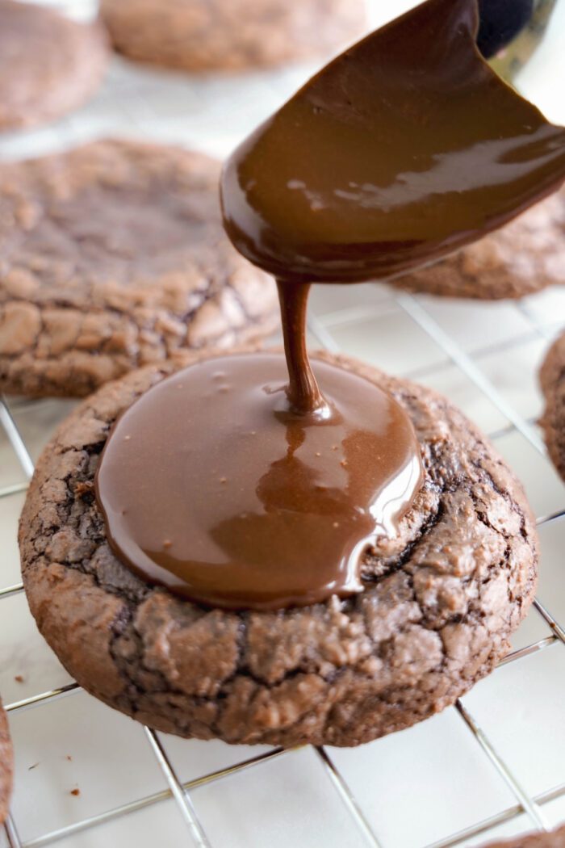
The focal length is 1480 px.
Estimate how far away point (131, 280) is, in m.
0.302
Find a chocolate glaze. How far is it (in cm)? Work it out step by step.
Location: (256, 482)
Edge pixels: (98, 497), (418, 468)
Size in the image = sqrt((418 - 98)**2 + (497 - 468)**2) = 321 px
True size ~ 5.1 cm
Distance from the camera = focal length * true size / size in the image = 1480 * 5.1 / 321 = 23.5 cm
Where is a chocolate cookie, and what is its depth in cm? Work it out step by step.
Location: (286, 650)
Edge pixels: (28, 599), (532, 591)
Size in the image = sqrt((532 - 28)**2 + (599 - 591)**2) = 504 px
True size ~ 7.8 cm
Distance from the camera = focal length * true size / size in the image = 1480 * 7.8 / 504 = 22.9 cm
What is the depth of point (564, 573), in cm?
27.9
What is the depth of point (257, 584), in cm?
22.3
